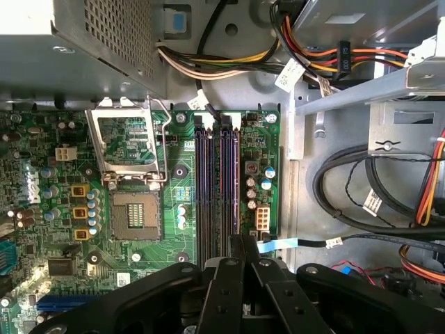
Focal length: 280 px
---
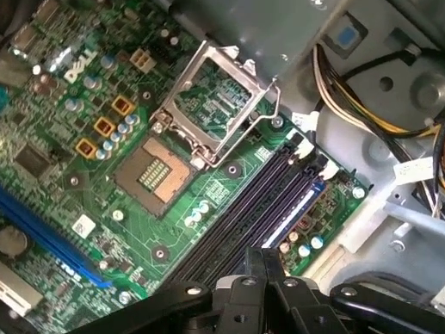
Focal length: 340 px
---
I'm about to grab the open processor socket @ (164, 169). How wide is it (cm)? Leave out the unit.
4.1
